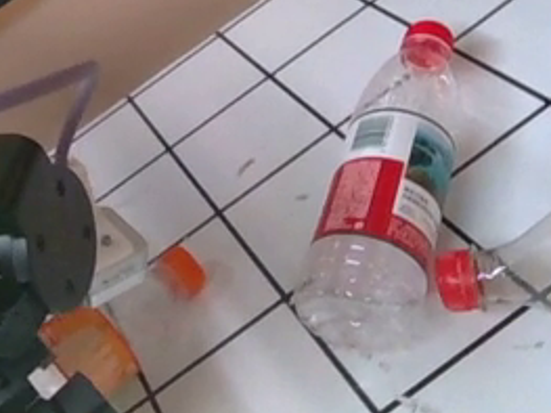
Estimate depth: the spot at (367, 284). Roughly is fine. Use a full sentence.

Judging by eye, the spot at (367, 284) is 437 mm from the camera.

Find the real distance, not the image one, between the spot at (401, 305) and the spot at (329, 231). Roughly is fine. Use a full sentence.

From the spot at (401, 305) to the spot at (329, 231) it is 51 mm.

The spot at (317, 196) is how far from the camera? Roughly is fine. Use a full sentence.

The spot at (317, 196) appears at a camera distance of 557 mm.

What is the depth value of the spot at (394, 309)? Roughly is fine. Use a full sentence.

The estimated depth of the spot at (394, 309) from the camera is 443 mm.

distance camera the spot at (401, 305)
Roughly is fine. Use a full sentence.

Along the camera's viewing axis, the spot at (401, 305) is 442 mm out.

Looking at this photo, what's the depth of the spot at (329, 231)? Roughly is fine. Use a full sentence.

The image puts the spot at (329, 231) at a depth of 446 mm.

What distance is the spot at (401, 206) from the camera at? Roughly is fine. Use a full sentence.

The estimated depth of the spot at (401, 206) from the camera is 447 mm.

